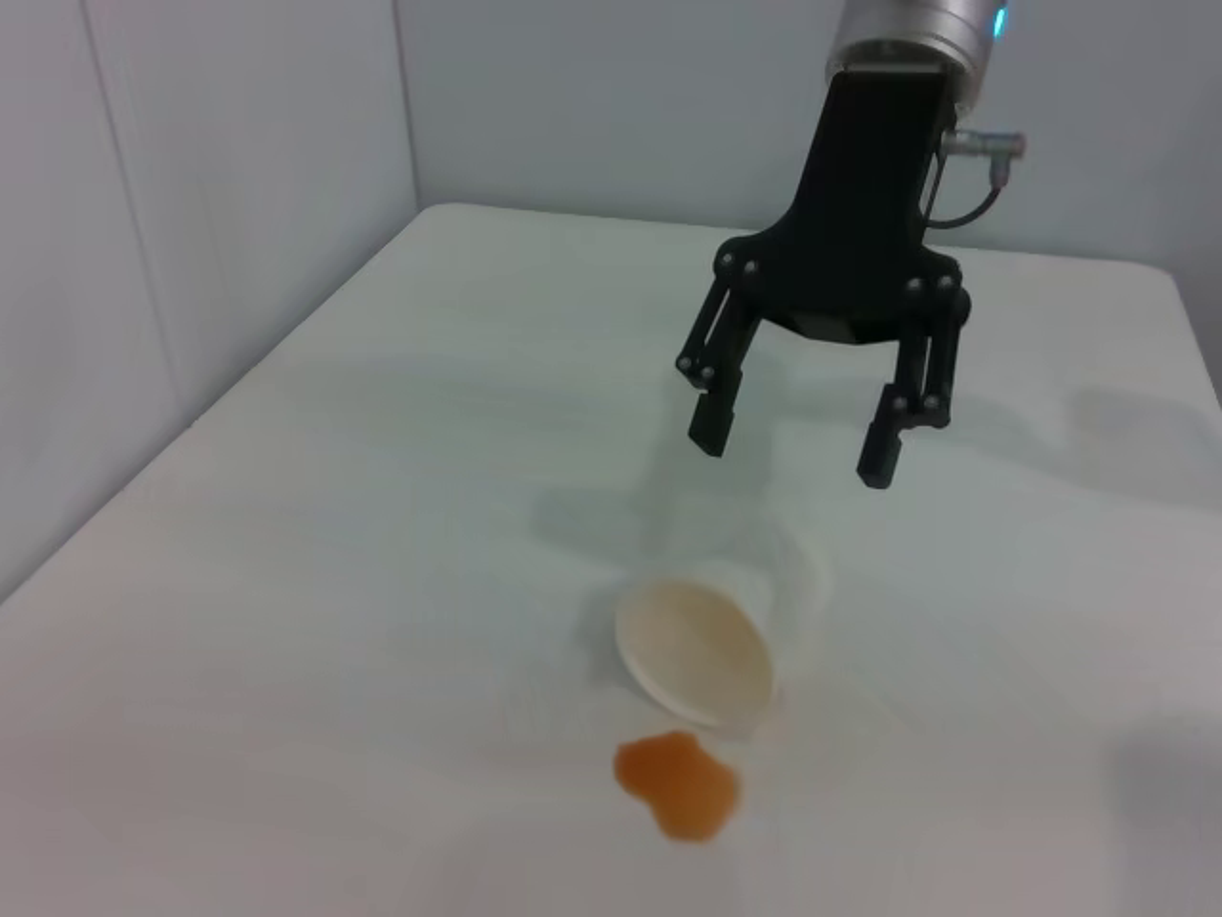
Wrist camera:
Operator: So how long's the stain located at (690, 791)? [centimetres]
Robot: Around 5.0cm, longest side.
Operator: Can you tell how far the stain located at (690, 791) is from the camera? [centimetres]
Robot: Looks like 46.4cm.
